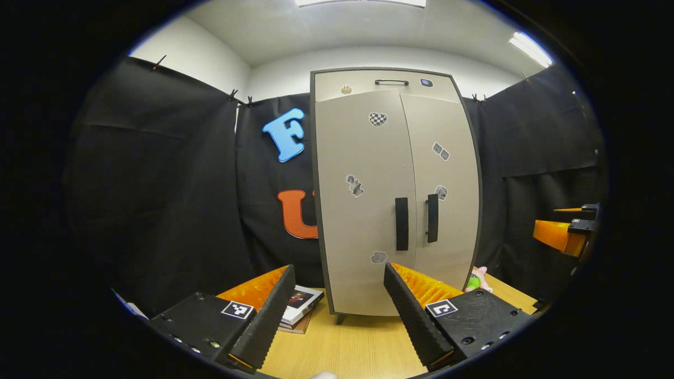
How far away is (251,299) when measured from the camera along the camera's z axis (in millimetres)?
79

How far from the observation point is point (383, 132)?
15.61 inches

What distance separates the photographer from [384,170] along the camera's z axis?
398mm

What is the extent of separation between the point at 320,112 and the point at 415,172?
0.988 ft

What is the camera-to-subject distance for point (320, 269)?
896 mm

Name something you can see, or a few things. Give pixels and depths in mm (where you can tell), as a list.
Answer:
- table [350, 349]
- beige shoe cabinet [394, 198]: 394 mm

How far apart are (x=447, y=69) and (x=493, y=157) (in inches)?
52.99

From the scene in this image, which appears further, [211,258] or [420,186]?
[211,258]

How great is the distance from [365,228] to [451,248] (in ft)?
0.85

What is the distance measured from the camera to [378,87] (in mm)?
444

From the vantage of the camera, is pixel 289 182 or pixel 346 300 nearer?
pixel 346 300

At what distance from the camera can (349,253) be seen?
16.47 inches

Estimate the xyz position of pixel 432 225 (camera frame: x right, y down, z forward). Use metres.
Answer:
(0.231, 0.099, 0.378)

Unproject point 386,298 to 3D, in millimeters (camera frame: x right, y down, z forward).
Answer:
(138, 354, 406)

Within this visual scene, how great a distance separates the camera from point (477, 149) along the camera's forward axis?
0.39 meters

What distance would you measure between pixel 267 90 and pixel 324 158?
1484 mm

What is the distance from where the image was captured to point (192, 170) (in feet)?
2.03

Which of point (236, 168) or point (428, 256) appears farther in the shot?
point (236, 168)
